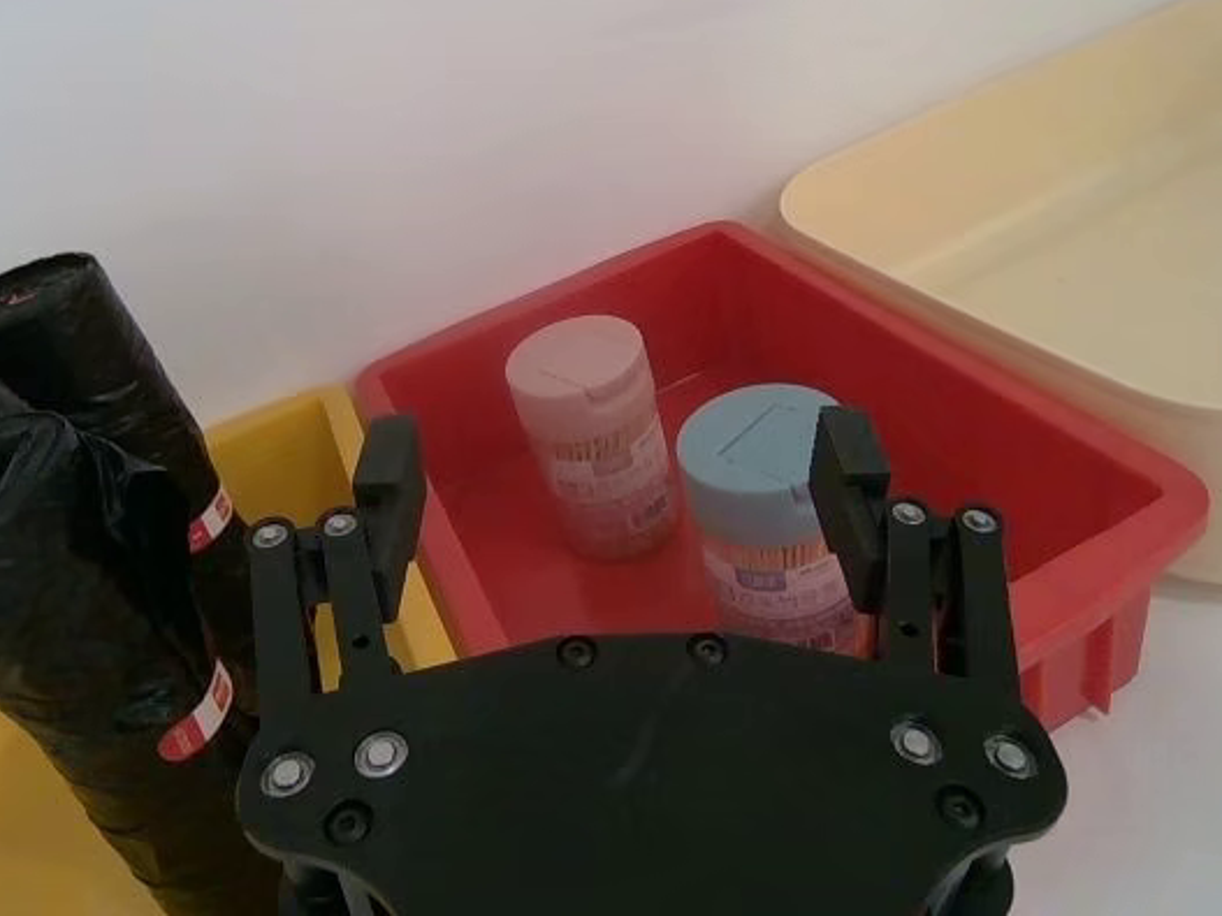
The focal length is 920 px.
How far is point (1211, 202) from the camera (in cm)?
47.5
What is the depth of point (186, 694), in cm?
20.7
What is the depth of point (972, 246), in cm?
46.8
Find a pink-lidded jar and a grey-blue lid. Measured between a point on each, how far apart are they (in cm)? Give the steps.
Pink-lidded jar: at (590, 434), depth ≈ 31.1 cm
Grey-blue lid: at (761, 527), depth ≈ 24.5 cm
Difference in the image plane ≈ 5.0 cm
Depth difference = 31.1 - 24.5 = 6.6 cm
Total distance = sqrt(difference in the image plane^2 + depth difference^2) = sqrt(5.0^2 + 6.6^2) = 8.3 cm
